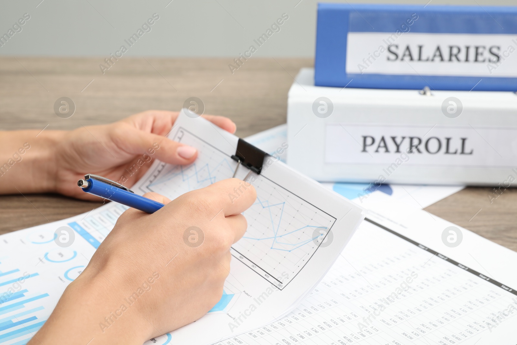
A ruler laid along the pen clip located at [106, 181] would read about 0.037 m.
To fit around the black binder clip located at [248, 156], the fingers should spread 0.032 m.
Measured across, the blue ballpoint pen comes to 0.013 m.
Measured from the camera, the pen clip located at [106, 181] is 0.443 m away.
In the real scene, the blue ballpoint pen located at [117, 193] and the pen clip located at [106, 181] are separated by 0.017 m, point to point.
